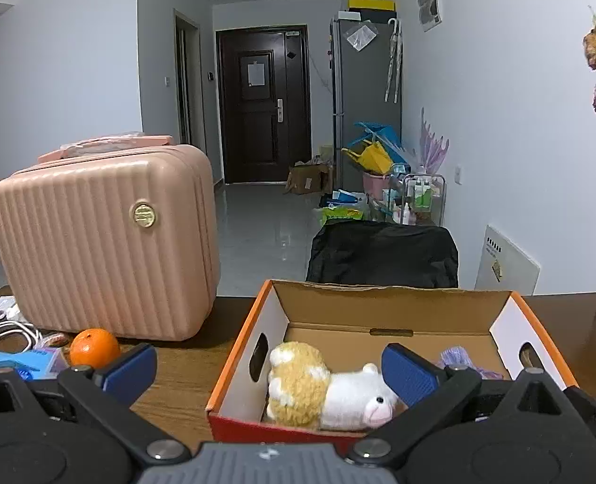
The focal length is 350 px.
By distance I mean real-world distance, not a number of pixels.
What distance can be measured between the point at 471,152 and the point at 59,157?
5.423 feet

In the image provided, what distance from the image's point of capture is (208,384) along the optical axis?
0.36 m

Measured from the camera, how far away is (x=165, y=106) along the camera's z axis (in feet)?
9.15

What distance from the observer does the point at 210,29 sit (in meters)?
3.92

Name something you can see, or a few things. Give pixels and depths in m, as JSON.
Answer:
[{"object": "counter", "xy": [178, 369], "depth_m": 0.382}, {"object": "orange", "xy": [95, 348], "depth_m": 0.340}, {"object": "cardboard box", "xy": [395, 310], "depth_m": 0.438}, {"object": "pink suitcase", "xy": [102, 242], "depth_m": 0.359}, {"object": "plush toy", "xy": [329, 388], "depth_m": 0.292}]

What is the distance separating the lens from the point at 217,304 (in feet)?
1.70

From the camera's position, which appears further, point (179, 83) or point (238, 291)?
point (179, 83)

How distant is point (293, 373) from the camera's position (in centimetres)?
30.3

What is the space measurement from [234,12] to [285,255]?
3.45m

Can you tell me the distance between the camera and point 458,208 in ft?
5.62

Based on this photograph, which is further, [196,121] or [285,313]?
[196,121]

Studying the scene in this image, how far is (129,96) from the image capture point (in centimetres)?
227.7

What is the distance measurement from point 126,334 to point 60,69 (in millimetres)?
2867

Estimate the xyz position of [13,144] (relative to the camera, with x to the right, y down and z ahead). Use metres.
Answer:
(-2.542, -0.934, 2.341)

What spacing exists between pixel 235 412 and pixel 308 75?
4630mm

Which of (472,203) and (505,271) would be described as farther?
(472,203)

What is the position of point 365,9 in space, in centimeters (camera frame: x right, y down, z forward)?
(61.6, -199.3, 252.0)

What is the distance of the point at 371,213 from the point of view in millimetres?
2590
